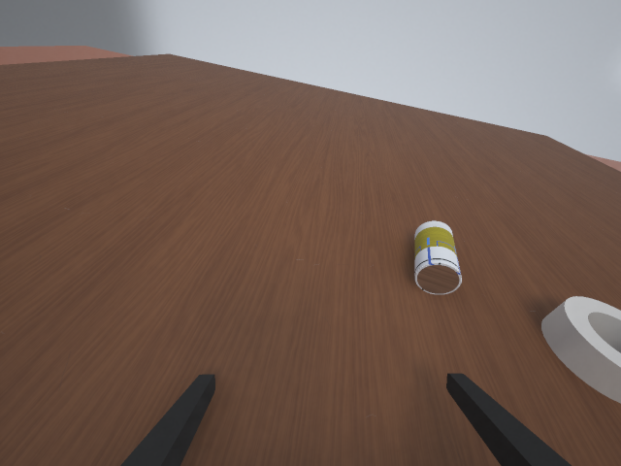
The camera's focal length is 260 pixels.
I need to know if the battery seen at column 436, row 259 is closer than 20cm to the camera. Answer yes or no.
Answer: Yes.
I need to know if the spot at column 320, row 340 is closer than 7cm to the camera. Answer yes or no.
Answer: No.
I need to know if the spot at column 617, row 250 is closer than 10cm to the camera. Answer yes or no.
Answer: No.
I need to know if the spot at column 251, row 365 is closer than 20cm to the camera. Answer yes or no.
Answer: Yes.
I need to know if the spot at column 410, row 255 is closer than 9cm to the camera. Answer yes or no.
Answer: No.
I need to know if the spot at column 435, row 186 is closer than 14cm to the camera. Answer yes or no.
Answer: No.
